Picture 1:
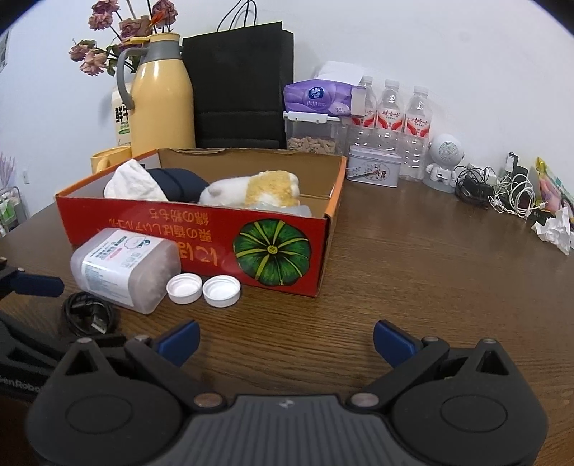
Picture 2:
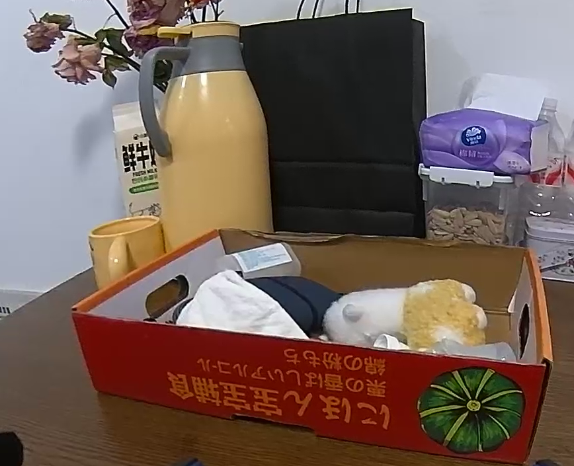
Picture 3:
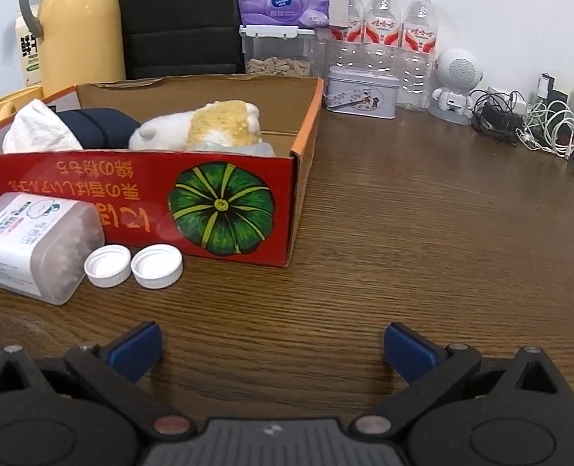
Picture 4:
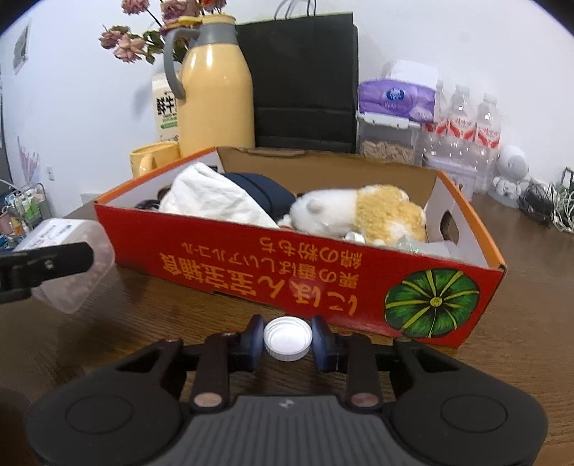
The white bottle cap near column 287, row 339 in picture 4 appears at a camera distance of 4.6 in.
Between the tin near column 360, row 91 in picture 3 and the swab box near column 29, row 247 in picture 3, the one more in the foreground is the swab box.
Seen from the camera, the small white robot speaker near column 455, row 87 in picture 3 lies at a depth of 19.7 in.
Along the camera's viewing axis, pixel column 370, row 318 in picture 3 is 6.8 in out.
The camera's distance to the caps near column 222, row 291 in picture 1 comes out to 8.0 in.
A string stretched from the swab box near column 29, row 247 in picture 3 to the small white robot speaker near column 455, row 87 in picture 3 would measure 24.2 in.
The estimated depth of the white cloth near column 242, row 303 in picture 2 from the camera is 12.6 in.
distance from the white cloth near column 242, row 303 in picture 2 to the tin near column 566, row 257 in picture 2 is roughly 16.2 in
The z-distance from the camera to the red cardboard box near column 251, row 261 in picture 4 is 6.6 in.
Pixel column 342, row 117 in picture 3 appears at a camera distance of 18.4 in.
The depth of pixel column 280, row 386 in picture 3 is 5.5 in.
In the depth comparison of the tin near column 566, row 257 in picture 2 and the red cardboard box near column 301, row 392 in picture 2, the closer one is the red cardboard box.
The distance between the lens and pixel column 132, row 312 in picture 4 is 7.3 in.
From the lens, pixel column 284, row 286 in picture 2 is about 15.8 in away.
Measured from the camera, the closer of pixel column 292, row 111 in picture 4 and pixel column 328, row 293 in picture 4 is pixel column 328, row 293 in picture 4.
